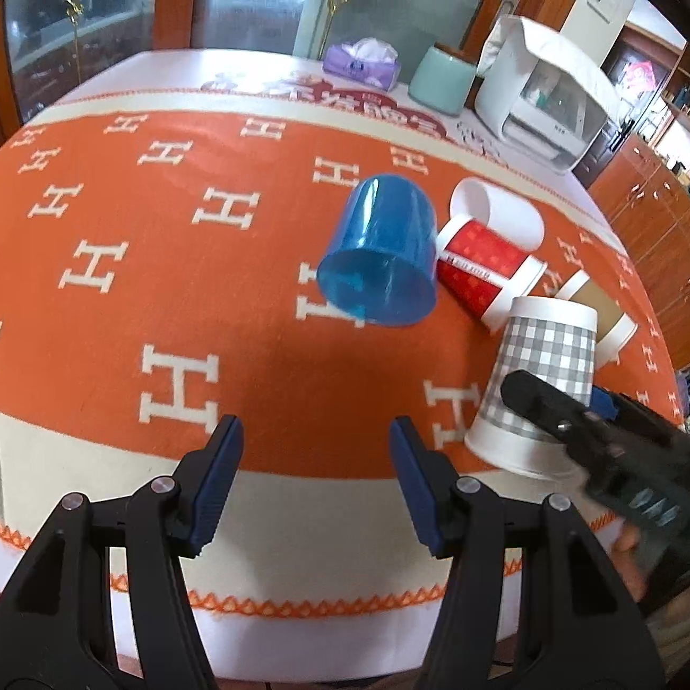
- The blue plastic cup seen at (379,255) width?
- 6.5 cm
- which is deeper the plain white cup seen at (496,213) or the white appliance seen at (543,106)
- the white appliance
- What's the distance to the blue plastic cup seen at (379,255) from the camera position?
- 17.9 cm
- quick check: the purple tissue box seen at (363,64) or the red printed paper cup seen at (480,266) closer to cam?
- the red printed paper cup
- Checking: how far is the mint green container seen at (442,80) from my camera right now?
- 44.6 cm
